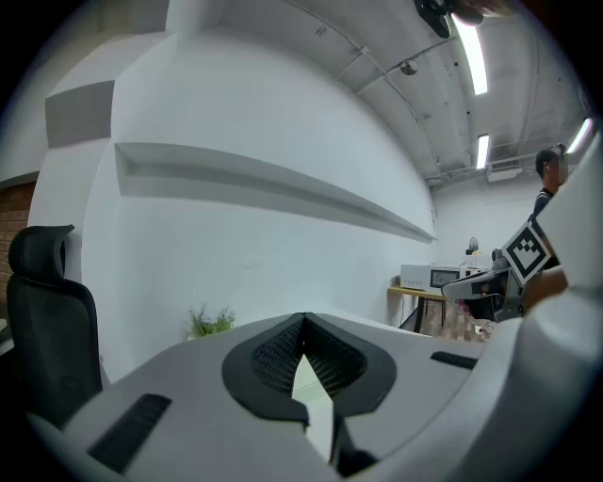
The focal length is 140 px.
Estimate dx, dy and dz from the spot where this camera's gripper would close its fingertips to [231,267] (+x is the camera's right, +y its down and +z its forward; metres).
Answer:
(-0.312, 0.061, 0.466)

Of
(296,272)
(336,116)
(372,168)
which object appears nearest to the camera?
(296,272)

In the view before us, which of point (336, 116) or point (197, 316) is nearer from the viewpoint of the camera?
point (197, 316)

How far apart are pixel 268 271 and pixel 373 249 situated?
0.99 metres

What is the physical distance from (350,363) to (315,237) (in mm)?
797

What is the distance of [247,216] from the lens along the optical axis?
0.64 m

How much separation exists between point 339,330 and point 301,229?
2.406 ft

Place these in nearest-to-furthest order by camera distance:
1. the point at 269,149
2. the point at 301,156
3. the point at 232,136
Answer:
the point at 232,136 → the point at 269,149 → the point at 301,156

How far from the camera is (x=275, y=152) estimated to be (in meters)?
0.56

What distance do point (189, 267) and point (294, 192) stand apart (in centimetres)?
64.4

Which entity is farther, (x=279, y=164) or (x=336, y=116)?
(x=336, y=116)

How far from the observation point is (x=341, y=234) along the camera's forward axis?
3.225ft

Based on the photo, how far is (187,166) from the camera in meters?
0.48

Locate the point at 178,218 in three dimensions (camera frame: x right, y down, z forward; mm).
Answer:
(-500, -92, 470)

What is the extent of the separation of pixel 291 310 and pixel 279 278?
0.638 ft

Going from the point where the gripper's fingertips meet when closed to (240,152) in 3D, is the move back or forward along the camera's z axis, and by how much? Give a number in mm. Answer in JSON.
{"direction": "forward", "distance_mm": 364}

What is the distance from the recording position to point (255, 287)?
24.73 inches

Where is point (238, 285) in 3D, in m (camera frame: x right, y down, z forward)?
(-0.277, 0.197, 0.586)

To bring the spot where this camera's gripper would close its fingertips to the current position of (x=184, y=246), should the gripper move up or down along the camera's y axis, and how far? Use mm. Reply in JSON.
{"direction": "up", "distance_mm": 35}

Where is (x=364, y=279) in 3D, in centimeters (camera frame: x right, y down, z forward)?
(52.0, 31.3, 110.4)

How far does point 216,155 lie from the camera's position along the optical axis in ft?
1.49

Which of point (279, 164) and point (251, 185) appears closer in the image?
point (279, 164)

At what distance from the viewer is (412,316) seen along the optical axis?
1739 millimetres

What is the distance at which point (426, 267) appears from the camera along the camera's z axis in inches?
42.08

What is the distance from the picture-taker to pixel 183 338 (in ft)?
1.38

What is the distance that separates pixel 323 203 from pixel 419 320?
164.8 cm

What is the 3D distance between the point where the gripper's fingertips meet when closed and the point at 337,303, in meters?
0.92
